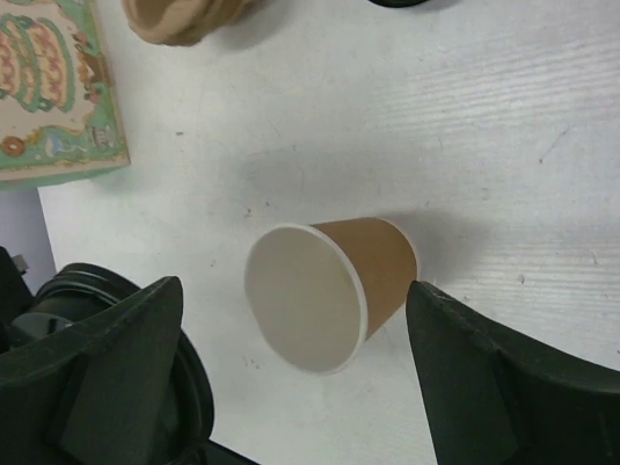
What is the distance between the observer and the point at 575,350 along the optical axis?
25.5 centimetres

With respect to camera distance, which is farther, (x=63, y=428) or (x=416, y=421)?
(x=416, y=421)

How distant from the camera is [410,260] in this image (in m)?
0.29

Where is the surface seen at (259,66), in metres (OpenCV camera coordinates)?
(-0.040, -0.131, 0.359)

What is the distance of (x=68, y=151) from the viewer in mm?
455

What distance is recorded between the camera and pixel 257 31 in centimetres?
35.2

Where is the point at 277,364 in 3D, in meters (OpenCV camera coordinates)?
(-0.030, 0.122, 0.421)

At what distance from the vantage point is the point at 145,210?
1.671ft

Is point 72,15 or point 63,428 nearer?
point 63,428

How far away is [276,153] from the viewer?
0.37m

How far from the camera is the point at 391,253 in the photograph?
0.27 m

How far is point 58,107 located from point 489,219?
1.361 feet

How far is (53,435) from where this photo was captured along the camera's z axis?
73 mm

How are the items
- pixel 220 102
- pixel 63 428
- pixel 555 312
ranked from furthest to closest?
pixel 220 102 > pixel 555 312 > pixel 63 428

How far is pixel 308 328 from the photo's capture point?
285mm

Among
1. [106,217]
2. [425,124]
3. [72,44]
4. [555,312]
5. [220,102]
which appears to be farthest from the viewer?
[106,217]

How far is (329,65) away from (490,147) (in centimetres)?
12.5

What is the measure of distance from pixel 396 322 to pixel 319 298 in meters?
0.07

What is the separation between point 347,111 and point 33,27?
0.33 meters

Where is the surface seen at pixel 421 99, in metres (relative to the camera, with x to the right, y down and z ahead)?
(0.068, -0.082, 0.281)

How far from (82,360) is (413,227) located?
0.25 metres

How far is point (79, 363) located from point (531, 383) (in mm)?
78

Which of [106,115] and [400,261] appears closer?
[400,261]
